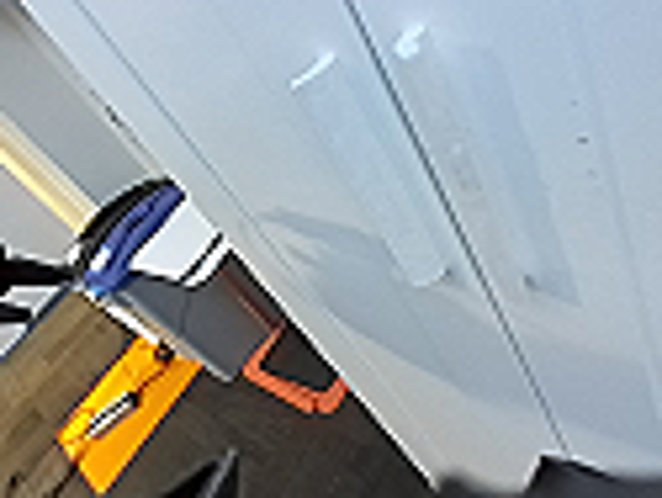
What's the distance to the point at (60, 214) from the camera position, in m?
1.947 meters
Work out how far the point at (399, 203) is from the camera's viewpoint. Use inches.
13.9 inches
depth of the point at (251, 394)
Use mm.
1603 millimeters
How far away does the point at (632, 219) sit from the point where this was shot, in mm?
263 millimeters
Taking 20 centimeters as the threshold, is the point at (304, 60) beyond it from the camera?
Yes
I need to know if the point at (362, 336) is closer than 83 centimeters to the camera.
Yes
